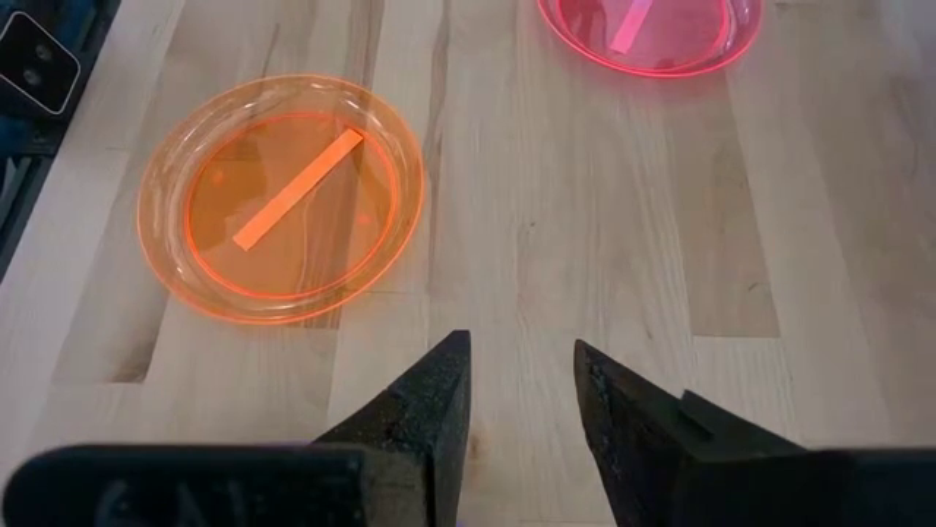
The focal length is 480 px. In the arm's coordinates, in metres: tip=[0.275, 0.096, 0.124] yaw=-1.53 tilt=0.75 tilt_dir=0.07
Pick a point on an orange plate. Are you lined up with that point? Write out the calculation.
Orange plate: pixel (249, 176)
Going straight down, the gripper lands at: (503, 407)
Error right in the picture ≈ -0.146 m
Error up in the picture ≈ 0.130 m
Picture right, in the arm's axes = (cos(yaw), sin(yaw)) = (cos(-1.53), sin(-1.53)) = (0.041, -0.999)
Picture up, in the arm's axes = (-sin(yaw), cos(yaw)) = (0.999, 0.041)
Move = error right × picture right + error up × picture up = -0.146 × (0.041, -0.999) + 0.130 × (0.999, 0.041) = (0.124, 0.151) m
Target = tip + move = (0.275, 0.096) + (0.124, 0.151) = (0.399, 0.247) m
Length of the move = √(0.124² + 0.151²) = 0.195 m
Lined up (within 0.02 m)? 0.195 ≥ 0.02, so no
